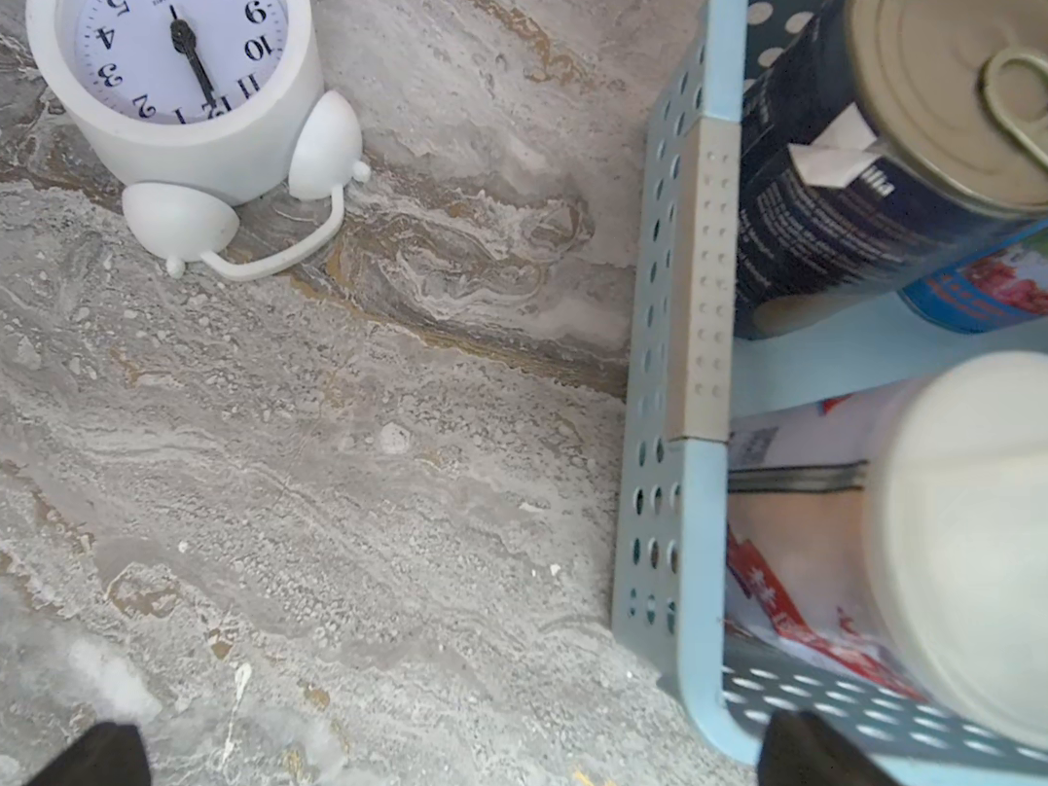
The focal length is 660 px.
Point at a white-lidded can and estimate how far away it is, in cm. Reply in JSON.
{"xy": [972, 555], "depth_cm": 11.4}
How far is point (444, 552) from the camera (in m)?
0.223
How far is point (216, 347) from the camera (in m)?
0.227
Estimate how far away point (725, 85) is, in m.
0.171
